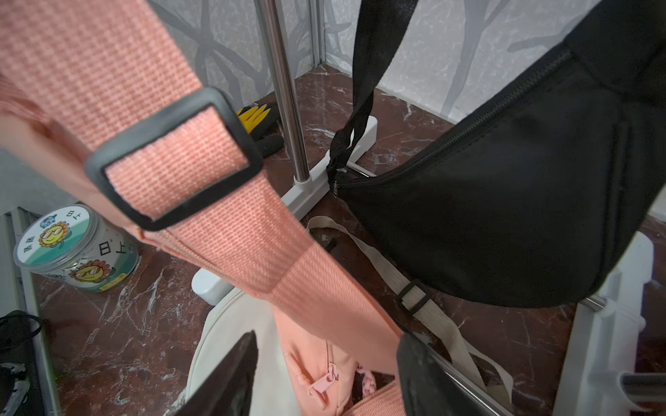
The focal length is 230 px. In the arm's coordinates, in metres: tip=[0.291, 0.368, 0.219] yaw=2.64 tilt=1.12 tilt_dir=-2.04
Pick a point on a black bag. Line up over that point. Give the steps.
Black bag: pixel (510, 214)
Spot straight below the gripper: (337, 375)
Offset right in the image ≈ 0.124 m
Offset up in the image ≈ 0.079 m
Image right, in the arm's axes = (cos(yaw), sin(yaw)) = (cos(2.64), sin(2.64)) = (-0.877, 0.481)
Image up, in the arm's axes = (-sin(yaw), cos(yaw)) = (-0.481, -0.877)
Move = offset right × image right + offset up × image up = 0.124 × (-0.877, 0.481) + 0.079 × (-0.481, -0.877) = (-0.147, -0.010) m
Goal = tip + move = (0.291, 0.368) + (-0.147, -0.010) = (0.144, 0.358) m
Length of the move = √((-0.147)² + (-0.010)²) = 0.147 m
Already lined up (within 0.02 m)? 0.147 ≥ 0.02, so no
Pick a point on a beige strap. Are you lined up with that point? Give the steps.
Beige strap: pixel (431, 315)
Spot straight below the gripper: (337, 375)
Offset right in the image ≈ 0.116 m
Offset up in the image ≈ 0.063 m
Image right, in the arm's axes = (cos(yaw), sin(yaw)) = (cos(2.64), sin(2.64)) = (-0.877, 0.481)
Image up, in the arm's axes = (-sin(yaw), cos(yaw)) = (-0.481, -0.877)
Move = offset right × image right + offset up × image up = 0.116 × (-0.877, 0.481) + 0.063 × (-0.481, -0.877) = (-0.132, 0.001) m
Goal = tip + move = (0.291, 0.368) + (-0.132, 0.001) = (0.159, 0.369) m
Length of the move = √((-0.132)² + 0.001²) = 0.132 m
Lined up (within 0.02 m)? 0.132 ≥ 0.02, so no
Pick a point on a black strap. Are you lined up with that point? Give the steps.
Black strap: pixel (385, 16)
Spot straight below the gripper: (337, 375)
Offset right in the image ≈ 0.041 m
Offset up in the image ≈ 0.175 m
Image right, in the arm's axes = (cos(yaw), sin(yaw)) = (cos(2.64), sin(2.64)) = (-0.877, 0.481)
Image up, in the arm's axes = (-sin(yaw), cos(yaw)) = (-0.481, -0.877)
Move = offset right × image right + offset up × image up = 0.041 × (-0.877, 0.481) + 0.175 × (-0.481, -0.877) = (-0.120, -0.134) m
Goal = tip + move = (0.291, 0.368) + (-0.120, -0.134) = (0.171, 0.234) m
Length of the move = √((-0.120)² + (-0.134)²) = 0.180 m
Lined up (within 0.02 m)? 0.180 ≥ 0.02, so no
